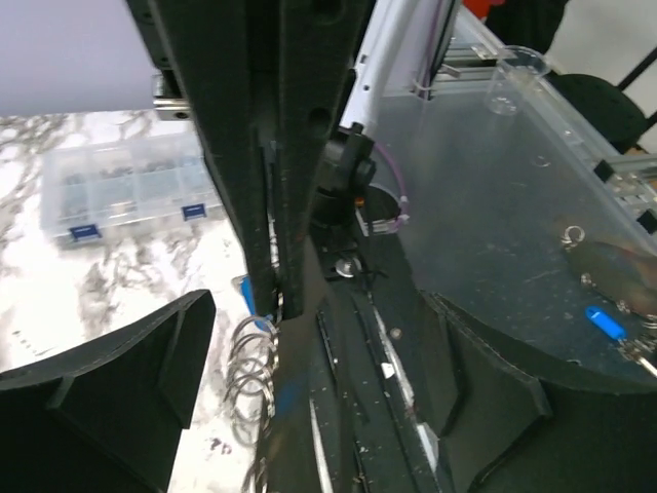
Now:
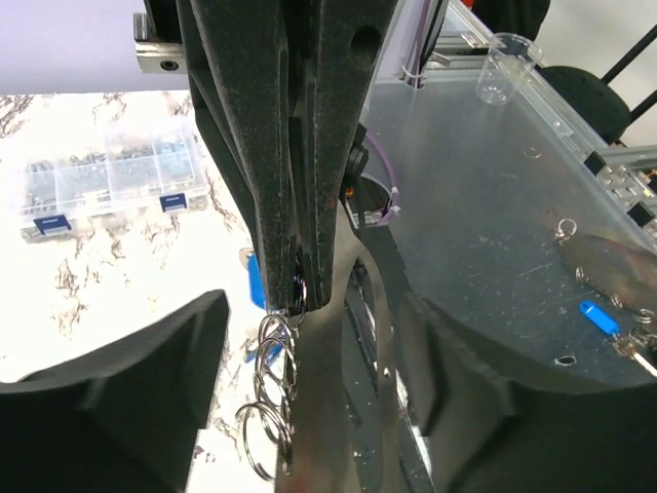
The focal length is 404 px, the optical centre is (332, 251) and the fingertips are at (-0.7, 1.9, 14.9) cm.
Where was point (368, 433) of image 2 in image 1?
[375, 430]
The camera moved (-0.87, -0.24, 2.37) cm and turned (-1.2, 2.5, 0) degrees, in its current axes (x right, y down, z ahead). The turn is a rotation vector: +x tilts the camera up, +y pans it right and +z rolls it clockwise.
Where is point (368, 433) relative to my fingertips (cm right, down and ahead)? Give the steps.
Match in image 1: (375, 430)
Lens distortion: small
With the camera's turn undone = (375, 430) rotated by (1.2, -2.5, 0) degrees = (357, 419)
Shift in y = 419 − 433 = -14 px
Pixels from centre = 419 − 251 = 168 px
Depth = (focal length × move down − pixels from centre × move ahead) ÷ shift = (404 × (-0.24) − 168 × 2.37) ÷ (-14) = (-96.96 − 398.16) ÷ (-14) = -495.12 ÷ (-14) = 35.4 cm
Right of the camera ≈ 3.2 cm
Down from the camera ≈ 16.1 cm
From the fingertips = (right, down, depth) − fingertips = (3.2, 16.1, 35.4) − (-0.7, 1.9, 14.9) = (3.9, 14.2, 20.5) cm
Between the fingers? no
